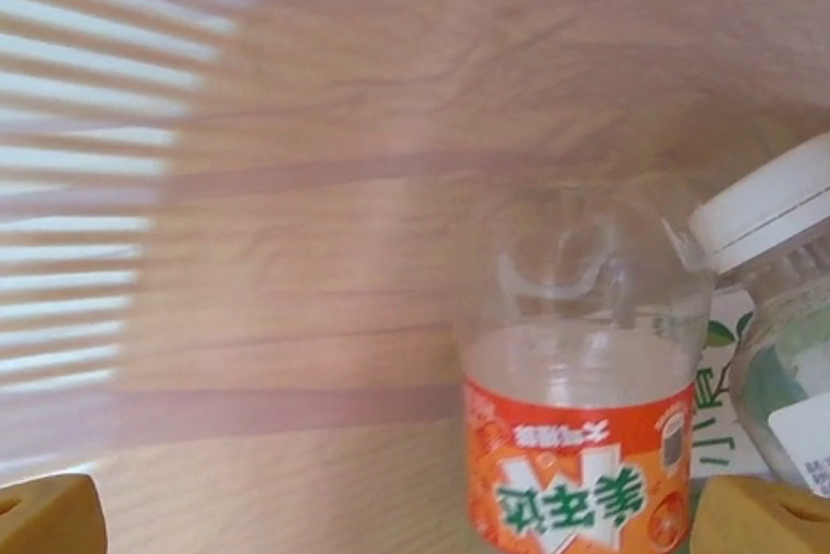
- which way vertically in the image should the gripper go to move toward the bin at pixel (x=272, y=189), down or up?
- Up
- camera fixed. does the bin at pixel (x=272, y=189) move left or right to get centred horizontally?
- Right
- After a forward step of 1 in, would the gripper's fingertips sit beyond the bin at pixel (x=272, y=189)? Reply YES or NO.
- NO
